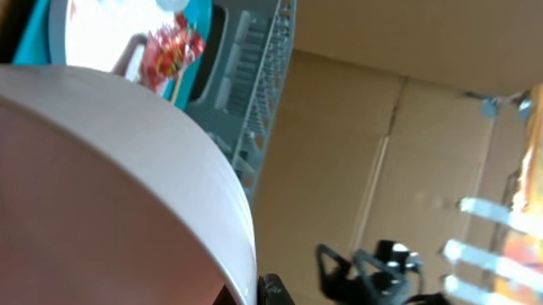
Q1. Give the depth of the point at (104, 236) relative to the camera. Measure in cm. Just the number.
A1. 12.7

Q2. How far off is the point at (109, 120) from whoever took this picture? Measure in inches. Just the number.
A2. 2.6

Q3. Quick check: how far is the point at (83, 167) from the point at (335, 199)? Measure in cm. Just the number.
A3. 108.9

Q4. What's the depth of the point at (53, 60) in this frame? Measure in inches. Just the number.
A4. 8.7

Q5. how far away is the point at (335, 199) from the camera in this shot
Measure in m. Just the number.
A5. 1.164

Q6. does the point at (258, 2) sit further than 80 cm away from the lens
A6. No.

